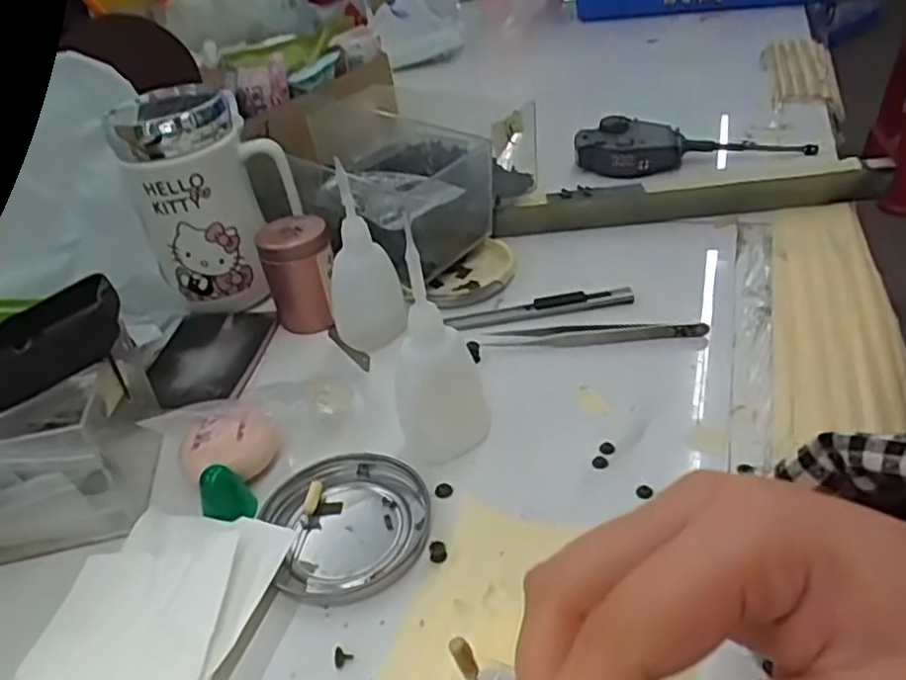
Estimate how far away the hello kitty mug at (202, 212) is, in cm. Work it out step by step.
Opposite edges: (168, 87), (257, 304)
Actual span across the view ≈ 15.4 cm
Span in the image = √((257 - 168)² + (304 - 87)²) = 235 px
Focal length ≈ 720 px
Distance from the camera = focal length × actual span / span in the image = 720 × 15.4 / 235 = 47.2 cm
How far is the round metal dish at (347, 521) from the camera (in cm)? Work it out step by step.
Opposite edges: (258, 517), (430, 517)
Actual span across the view ≈ 7.9 cm
Span in the image = 430 - 258 = 172 px
Distance from the camera = focal length × actual span / span in the image = 720 × 7.9 / 172 = 33.1 cm
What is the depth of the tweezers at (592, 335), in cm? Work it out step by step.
Opposite edges: (475, 341), (710, 328)
Actual span across the view ≈ 13.7 cm
Span in the image = √((710 - 475)² + (341 - 328)²) = 235 px
Distance from the camera = focal length × actual span / span in the image = 720 × 13.7 / 235 = 42.0 cm
